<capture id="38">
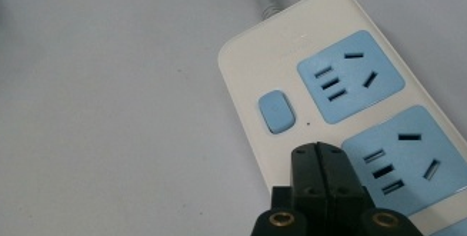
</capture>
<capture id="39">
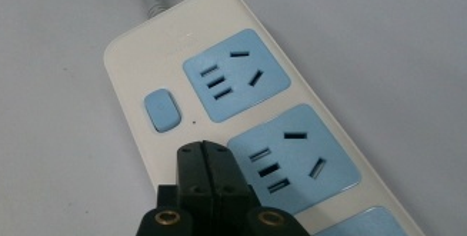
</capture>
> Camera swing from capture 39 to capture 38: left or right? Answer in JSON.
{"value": "left"}
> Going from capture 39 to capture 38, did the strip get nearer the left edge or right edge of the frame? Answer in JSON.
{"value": "right edge"}
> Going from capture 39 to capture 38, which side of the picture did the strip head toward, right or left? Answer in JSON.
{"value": "right"}
